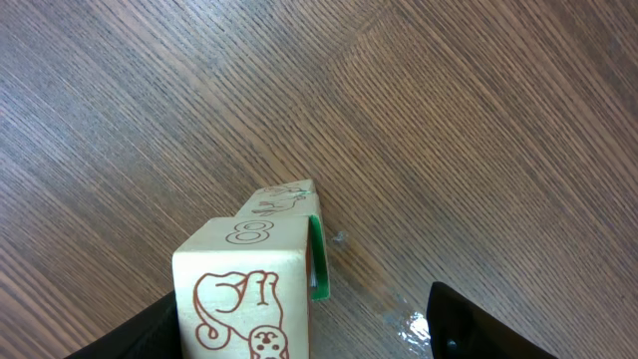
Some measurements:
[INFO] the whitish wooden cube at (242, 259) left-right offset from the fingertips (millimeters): left 16
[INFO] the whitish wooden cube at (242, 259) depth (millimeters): 73
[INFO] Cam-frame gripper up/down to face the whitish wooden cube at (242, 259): up
